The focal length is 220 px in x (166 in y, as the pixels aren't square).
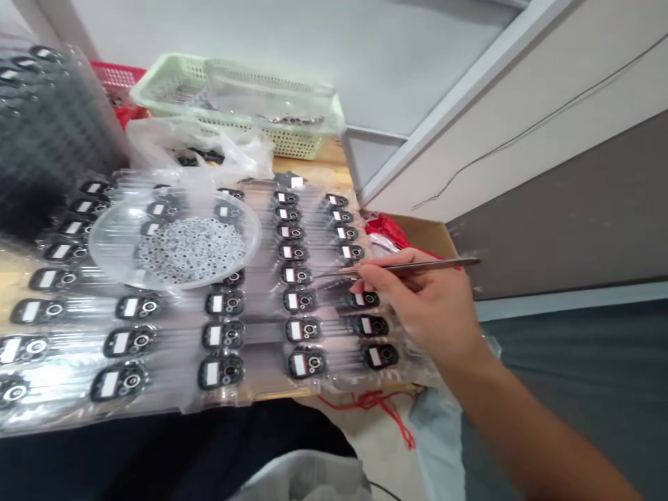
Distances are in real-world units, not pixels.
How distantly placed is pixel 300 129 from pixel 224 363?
1.511 feet

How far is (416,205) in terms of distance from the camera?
100.7cm

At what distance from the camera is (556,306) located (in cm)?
77.9

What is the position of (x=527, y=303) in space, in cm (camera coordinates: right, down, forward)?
(58.2, 21.9, 82.9)

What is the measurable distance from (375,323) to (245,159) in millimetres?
349

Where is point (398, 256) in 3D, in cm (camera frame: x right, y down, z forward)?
(4.8, 0.7, 18.7)

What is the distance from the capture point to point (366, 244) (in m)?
0.278

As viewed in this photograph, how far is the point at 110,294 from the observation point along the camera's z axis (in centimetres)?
15.3

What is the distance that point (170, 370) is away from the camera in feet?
0.487

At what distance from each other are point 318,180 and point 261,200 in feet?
0.670

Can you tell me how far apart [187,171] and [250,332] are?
0.303m

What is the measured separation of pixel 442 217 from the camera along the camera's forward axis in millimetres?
1087

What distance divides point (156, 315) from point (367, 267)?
0.187m

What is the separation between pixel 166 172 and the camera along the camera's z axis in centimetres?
26.9

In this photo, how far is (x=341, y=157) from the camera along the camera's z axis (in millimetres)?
541

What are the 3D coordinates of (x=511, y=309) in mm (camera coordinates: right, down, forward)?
(534, 243, 821)

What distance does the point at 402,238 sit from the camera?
86.7 cm
